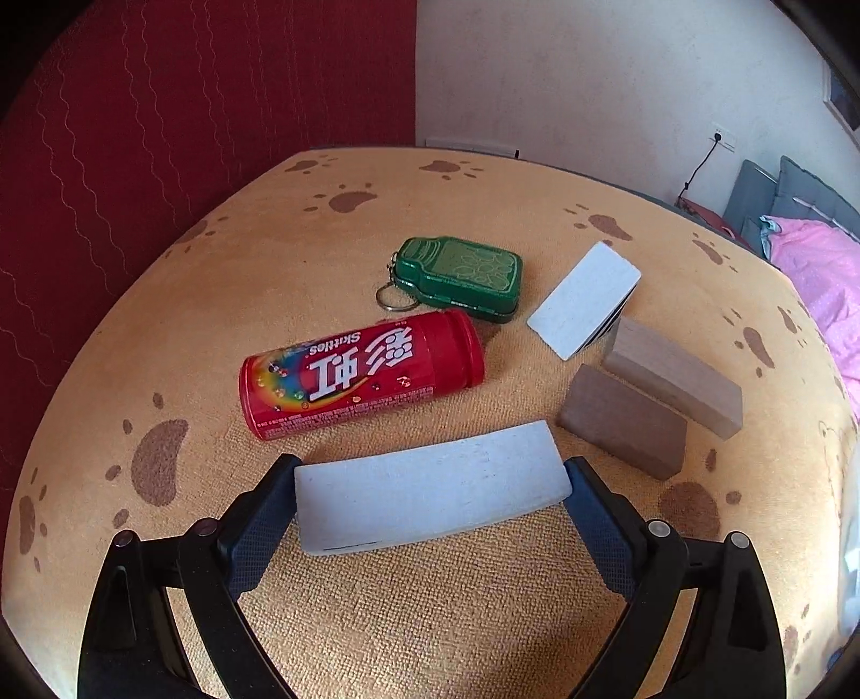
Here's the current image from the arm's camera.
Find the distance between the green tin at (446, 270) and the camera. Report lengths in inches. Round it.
6 inches
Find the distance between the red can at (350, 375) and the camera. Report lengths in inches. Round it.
4 inches
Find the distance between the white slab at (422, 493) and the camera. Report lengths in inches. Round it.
4 inches
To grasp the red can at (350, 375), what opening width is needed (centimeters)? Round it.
3 centimeters
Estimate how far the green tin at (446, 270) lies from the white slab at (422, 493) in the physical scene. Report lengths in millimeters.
103 millimeters
